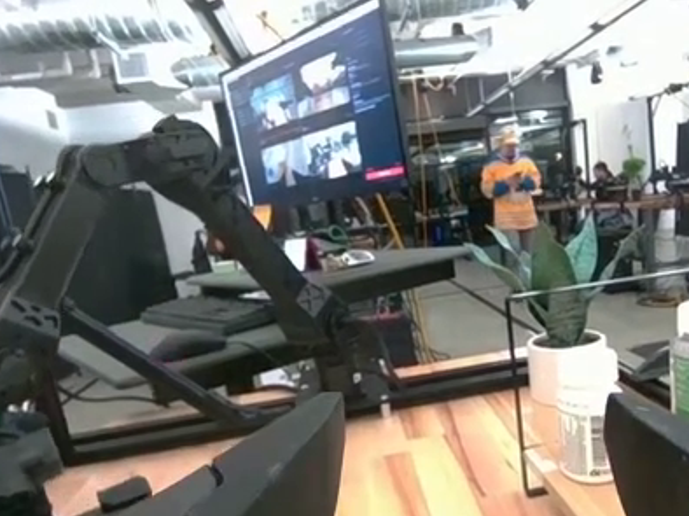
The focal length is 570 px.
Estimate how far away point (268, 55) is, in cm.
126.8
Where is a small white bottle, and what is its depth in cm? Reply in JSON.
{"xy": [590, 380], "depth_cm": 40.5}
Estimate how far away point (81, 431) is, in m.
0.765
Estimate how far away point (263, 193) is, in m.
1.435
